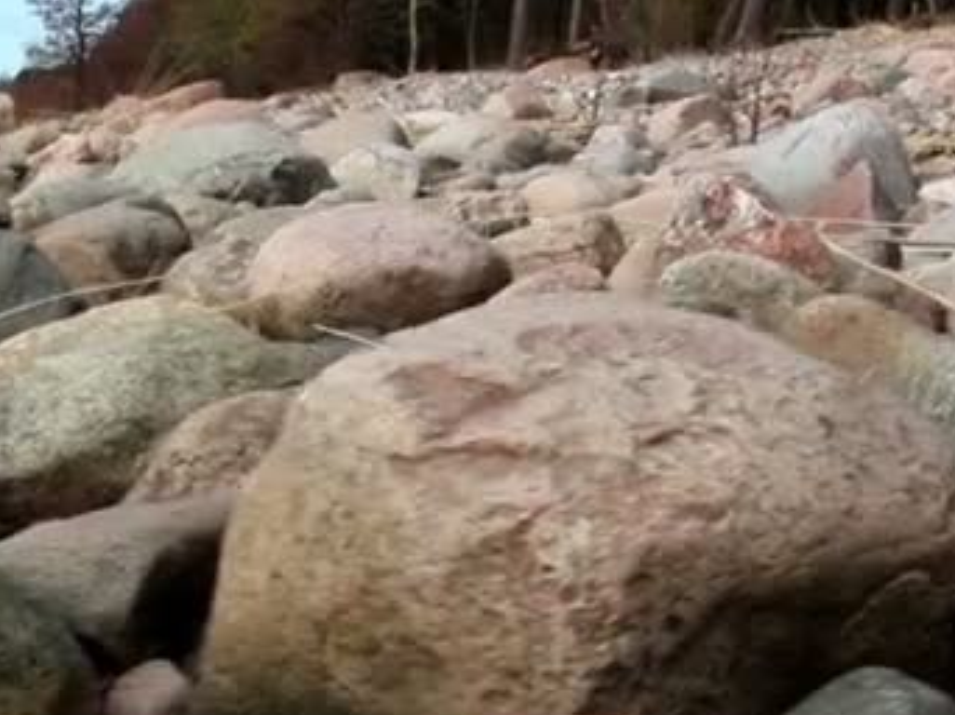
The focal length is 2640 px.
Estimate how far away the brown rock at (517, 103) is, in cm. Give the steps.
Edge pixels: (481, 107), (551, 107)
True size ≈ 33.7 cm
Apparent size = 551 − 481 = 70 px
Depth = focal length × true size ÷ apparent size = 2640 × 33.7 ÷ 70 = 1271.0 cm
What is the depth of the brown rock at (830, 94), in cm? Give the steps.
Edge pixels: (791, 107), (866, 84)
True size ≈ 33.0 cm
Apparent size = √((866 − 791)² + (107 − 84)²) = 78 px
Depth = focal length × true size ÷ apparent size = 2640 × 33.0 ÷ 78 = 1116.9 cm
